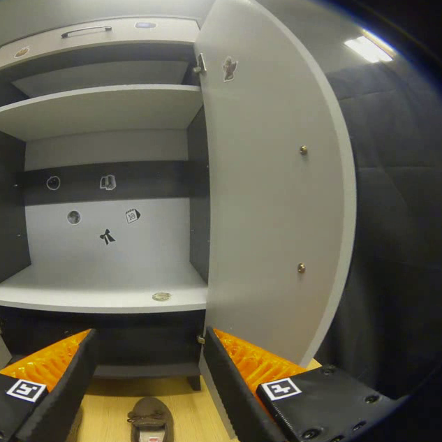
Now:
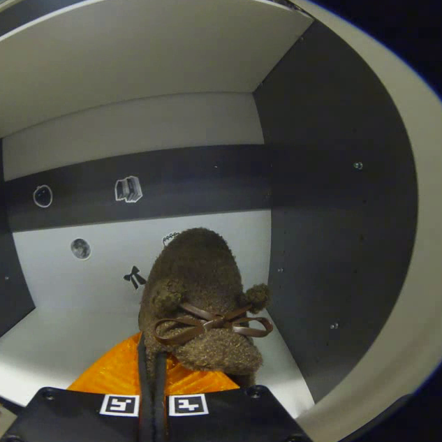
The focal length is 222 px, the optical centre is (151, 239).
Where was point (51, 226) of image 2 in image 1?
[54, 202]
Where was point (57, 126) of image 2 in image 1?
[68, 140]
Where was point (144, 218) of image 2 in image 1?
[116, 200]
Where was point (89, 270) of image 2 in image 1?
[77, 231]
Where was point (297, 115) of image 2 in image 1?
[200, 145]
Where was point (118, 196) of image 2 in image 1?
[101, 186]
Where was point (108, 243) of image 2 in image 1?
[92, 214]
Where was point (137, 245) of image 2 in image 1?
[110, 216]
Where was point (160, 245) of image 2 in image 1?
[125, 216]
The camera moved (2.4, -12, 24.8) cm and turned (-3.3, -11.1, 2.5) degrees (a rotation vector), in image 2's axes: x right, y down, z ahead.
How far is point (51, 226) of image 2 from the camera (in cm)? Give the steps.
Same point in image 1: (54, 202)
Lens distortion: too large to triangulate
Estimated depth ≈ 38.3 cm
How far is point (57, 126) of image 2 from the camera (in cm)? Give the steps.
Same point in image 1: (68, 140)
Lens distortion: too large to triangulate
Estimated depth ≈ 33.0 cm
